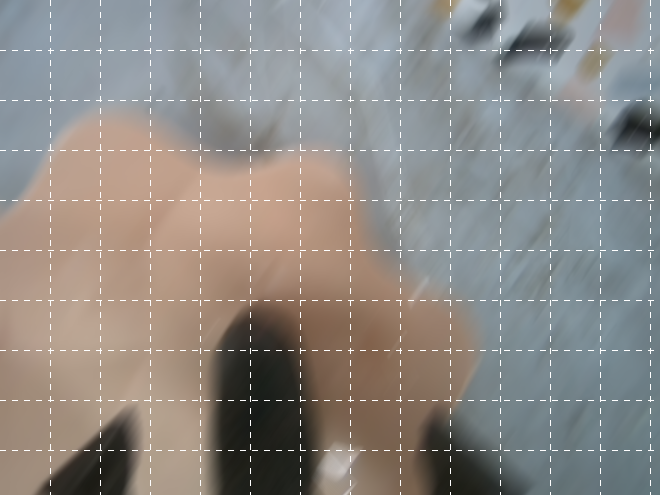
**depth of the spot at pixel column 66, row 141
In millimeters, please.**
102 millimetres

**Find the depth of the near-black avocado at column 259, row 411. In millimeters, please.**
128 millimetres

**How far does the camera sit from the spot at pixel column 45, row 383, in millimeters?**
121 millimetres

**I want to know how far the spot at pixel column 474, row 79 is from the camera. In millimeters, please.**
311 millimetres

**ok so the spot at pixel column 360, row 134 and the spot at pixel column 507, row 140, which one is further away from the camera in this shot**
the spot at pixel column 507, row 140

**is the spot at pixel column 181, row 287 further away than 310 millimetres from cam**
no

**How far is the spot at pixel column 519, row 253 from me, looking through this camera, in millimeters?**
286 millimetres

